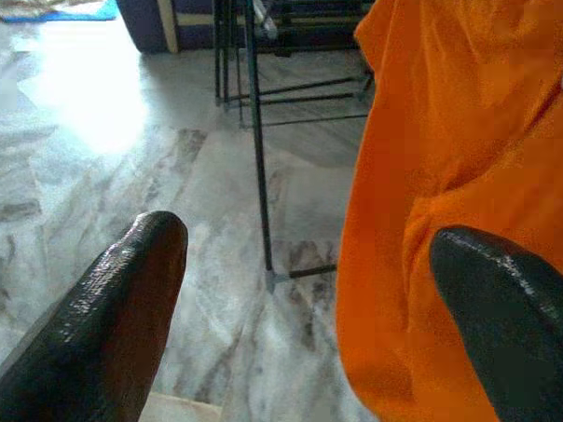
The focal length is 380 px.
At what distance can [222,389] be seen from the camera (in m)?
0.745

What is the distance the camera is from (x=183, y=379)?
75.6 cm

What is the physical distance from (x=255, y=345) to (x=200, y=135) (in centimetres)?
75.7

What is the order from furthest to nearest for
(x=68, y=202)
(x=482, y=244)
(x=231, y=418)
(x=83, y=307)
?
(x=68, y=202) > (x=231, y=418) > (x=482, y=244) > (x=83, y=307)

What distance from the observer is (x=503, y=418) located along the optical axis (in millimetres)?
73

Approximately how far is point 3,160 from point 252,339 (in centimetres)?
97.0

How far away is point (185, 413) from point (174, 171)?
2.261 feet

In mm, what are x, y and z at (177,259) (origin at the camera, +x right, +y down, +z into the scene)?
(-25, 12, 92)

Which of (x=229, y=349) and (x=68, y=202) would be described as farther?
(x=68, y=202)

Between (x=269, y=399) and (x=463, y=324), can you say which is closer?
(x=463, y=324)

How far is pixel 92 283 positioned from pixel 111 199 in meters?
1.102

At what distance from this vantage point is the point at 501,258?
7.3 centimetres

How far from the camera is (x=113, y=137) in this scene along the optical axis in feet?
4.126

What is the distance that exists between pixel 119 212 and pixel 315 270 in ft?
1.842

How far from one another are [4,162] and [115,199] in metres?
0.406

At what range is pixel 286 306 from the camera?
0.871 m

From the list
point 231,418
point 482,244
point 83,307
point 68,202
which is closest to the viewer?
point 83,307

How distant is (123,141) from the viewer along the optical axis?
1249mm

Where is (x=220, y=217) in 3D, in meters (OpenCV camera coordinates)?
(-0.168, 0.018, 1.041)

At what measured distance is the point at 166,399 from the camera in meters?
0.731

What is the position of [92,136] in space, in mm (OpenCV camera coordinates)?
(-629, -249, 1257)

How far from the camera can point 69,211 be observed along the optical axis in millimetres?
1033

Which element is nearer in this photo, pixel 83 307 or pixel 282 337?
pixel 83 307
